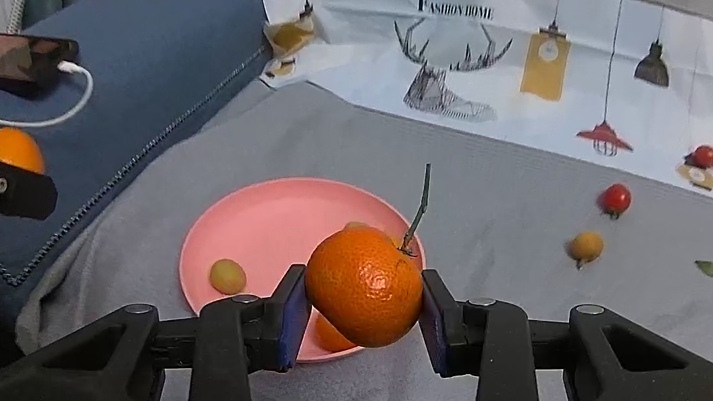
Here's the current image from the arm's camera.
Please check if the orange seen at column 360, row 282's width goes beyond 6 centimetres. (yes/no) No.
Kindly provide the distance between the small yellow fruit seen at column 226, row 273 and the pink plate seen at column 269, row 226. Approximately 8 centimetres.
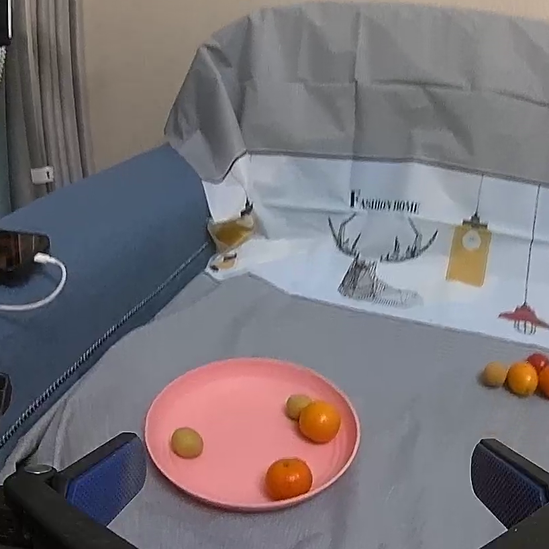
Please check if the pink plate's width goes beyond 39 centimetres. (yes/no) No.
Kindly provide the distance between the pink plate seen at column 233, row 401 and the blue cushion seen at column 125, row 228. Approximately 26 centimetres.
